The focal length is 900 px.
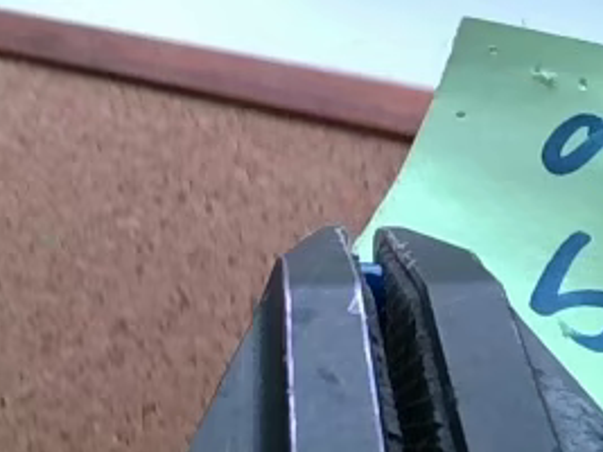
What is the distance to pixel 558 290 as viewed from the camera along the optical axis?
0.12m

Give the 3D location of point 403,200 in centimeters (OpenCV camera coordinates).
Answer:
(1.5, -0.4, 13.5)

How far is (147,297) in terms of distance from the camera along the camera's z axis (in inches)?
6.60

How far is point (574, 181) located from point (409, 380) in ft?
0.25

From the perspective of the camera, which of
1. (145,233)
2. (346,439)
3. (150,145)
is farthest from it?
(150,145)

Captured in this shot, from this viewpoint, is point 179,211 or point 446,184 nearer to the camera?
point 446,184

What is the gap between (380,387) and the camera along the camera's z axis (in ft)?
0.23

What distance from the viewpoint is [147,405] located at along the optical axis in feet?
0.49

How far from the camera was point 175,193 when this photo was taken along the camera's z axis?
190 mm

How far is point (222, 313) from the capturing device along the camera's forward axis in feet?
0.54

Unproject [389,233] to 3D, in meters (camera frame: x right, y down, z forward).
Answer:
(0.010, 0.001, 0.099)

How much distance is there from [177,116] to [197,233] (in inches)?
1.65

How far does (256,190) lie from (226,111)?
0.099 feet

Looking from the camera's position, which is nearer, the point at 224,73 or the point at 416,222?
the point at 416,222

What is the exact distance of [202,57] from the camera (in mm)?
225

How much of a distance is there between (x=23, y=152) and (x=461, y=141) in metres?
0.11

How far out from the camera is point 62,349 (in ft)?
0.52

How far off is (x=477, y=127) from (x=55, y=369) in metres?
0.08

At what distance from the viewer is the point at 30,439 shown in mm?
144

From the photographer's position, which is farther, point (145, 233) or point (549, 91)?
point (145, 233)

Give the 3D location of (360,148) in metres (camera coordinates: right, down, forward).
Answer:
(0.013, -0.018, 0.201)

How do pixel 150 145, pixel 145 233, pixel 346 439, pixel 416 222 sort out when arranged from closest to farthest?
pixel 346 439, pixel 416 222, pixel 145 233, pixel 150 145

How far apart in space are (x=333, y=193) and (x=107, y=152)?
2.09 inches
